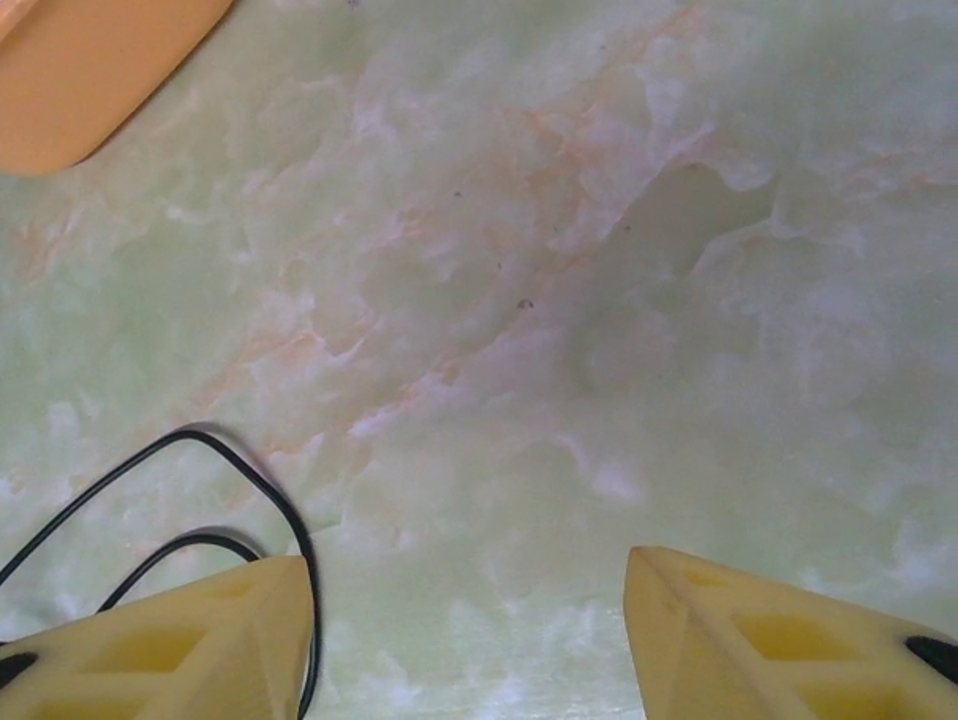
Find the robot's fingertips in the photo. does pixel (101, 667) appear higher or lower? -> In the photo, pixel (101, 667) appears lower than the robot's fingertips.
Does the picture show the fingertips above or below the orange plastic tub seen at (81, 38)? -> In the picture, the fingertips are below the orange plastic tub seen at (81, 38).
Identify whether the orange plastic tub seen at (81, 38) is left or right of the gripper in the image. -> Left!
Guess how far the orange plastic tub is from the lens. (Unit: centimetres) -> It's about 18.9 cm away.
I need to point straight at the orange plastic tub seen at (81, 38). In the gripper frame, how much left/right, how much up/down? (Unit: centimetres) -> It's 11.8 cm left and 7.8 cm up.
